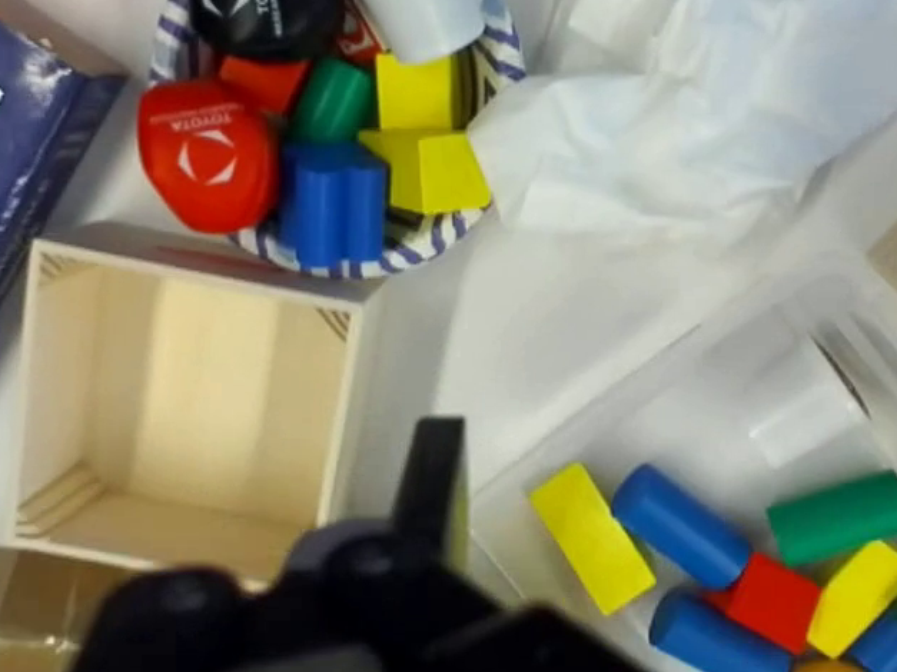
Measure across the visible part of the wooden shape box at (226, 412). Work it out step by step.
Physical span ~ 13.3 cm
Endpoints: (23, 372), (355, 438)
Span in pixels = sqrt((355 - 23)**2 + (438 - 372)**2) = 338 px
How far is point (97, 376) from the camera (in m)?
0.466
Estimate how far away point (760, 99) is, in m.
0.419
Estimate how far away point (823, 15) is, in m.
0.440
